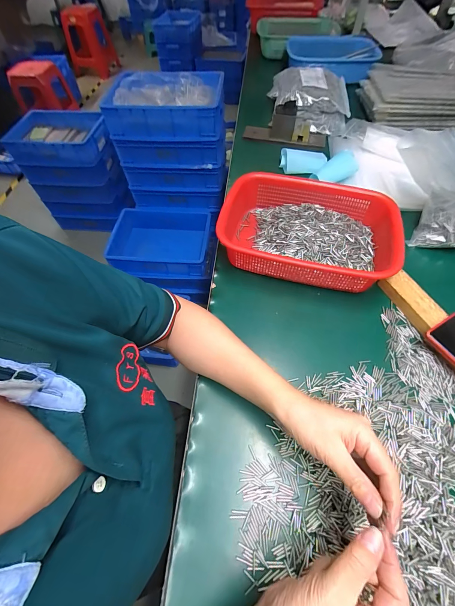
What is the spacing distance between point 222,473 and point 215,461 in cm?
1.5

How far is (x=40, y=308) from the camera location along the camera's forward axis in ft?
0.695

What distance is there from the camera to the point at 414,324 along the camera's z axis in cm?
41.5

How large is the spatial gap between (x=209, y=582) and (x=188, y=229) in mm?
1198

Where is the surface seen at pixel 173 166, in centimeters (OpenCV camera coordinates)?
(-21.2, -53.4, 107.2)

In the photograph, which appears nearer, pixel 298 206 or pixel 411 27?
pixel 298 206

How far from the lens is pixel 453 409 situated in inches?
14.04

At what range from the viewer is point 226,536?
291mm

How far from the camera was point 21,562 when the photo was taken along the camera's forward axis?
0.469 feet

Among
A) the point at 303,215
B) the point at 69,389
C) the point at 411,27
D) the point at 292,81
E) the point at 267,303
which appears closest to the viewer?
the point at 69,389

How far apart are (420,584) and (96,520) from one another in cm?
30.9

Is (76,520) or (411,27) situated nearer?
(76,520)

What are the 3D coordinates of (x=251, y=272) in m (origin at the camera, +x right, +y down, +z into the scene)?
(0.041, -0.054, 0.477)

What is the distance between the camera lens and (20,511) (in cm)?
16.4

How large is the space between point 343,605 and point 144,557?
0.156 meters

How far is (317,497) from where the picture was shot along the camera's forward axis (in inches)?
12.03

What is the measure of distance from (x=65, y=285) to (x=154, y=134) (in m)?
0.951

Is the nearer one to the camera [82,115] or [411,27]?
[411,27]

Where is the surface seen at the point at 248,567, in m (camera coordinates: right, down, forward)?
(0.021, 0.268, 0.276)

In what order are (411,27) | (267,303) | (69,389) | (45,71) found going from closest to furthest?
(69,389)
(267,303)
(411,27)
(45,71)

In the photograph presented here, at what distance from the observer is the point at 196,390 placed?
375 mm

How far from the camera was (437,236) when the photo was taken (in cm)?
49.2

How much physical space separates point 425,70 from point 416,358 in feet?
2.743
